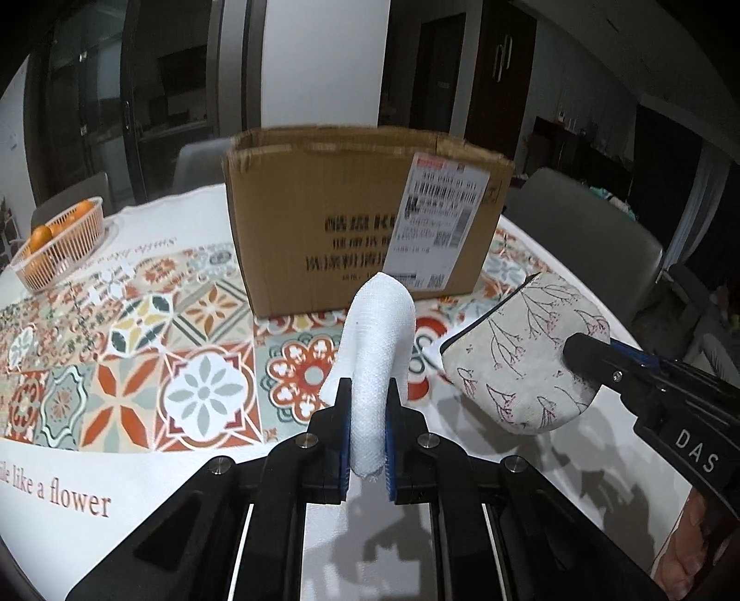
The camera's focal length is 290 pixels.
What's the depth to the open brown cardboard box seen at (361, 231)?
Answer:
approximately 8.4in
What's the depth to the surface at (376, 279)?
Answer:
approximately 5.7in
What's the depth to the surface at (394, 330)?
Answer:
approximately 4.7in
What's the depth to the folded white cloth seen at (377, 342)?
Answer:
approximately 4.3in
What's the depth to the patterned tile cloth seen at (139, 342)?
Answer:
approximately 8.4in
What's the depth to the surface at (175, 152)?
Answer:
approximately 89.5in
